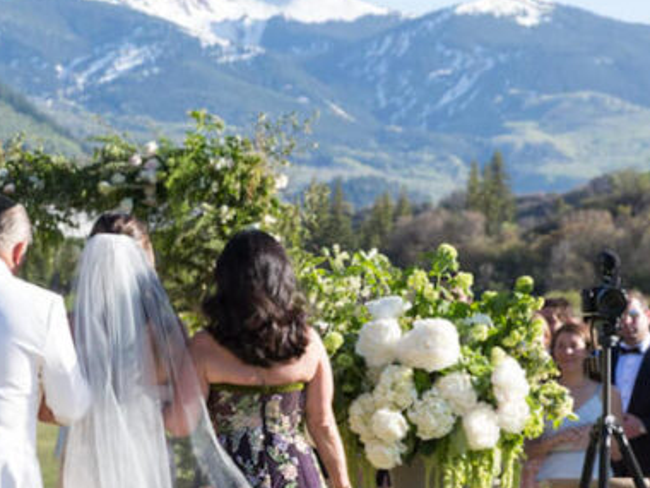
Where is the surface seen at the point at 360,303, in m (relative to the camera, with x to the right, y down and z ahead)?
(0.13, 0.22, 6.43)

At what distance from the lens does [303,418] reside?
18.6 feet

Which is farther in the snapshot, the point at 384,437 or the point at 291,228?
the point at 291,228

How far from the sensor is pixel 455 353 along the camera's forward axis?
19.8 ft

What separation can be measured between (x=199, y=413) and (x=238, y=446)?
0.19 m

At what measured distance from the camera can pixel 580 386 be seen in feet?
31.9

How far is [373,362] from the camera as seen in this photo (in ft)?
20.1

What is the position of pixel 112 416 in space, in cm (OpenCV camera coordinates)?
(-65, 53, 531)

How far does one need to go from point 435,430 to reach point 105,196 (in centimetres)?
806

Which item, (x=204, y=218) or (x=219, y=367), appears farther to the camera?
(x=204, y=218)

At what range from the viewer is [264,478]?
18.1ft

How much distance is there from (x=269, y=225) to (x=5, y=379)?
8.64 m

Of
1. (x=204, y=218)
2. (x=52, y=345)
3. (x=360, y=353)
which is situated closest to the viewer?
(x=52, y=345)

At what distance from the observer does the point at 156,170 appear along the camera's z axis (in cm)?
1363

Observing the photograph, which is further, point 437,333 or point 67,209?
point 67,209

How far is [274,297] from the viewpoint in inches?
213

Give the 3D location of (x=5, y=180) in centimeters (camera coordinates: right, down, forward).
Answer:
(-262, -53, 1425)

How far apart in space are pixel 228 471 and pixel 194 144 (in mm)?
8056

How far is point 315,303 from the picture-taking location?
6403 mm

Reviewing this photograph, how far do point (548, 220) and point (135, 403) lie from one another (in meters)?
75.0

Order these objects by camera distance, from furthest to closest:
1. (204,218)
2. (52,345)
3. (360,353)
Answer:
(204,218)
(360,353)
(52,345)

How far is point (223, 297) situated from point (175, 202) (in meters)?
8.28

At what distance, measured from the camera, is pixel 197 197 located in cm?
1354
